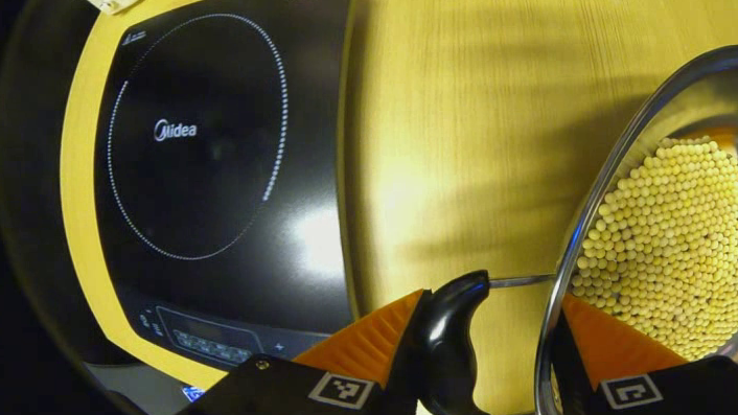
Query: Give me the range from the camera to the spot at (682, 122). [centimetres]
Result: around 11.7 cm
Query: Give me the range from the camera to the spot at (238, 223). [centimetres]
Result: around 21.9 cm
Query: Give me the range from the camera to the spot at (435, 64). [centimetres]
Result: around 22.8 cm
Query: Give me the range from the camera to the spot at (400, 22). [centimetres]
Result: around 23.2 cm
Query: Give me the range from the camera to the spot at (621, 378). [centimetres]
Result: around 5.7 cm
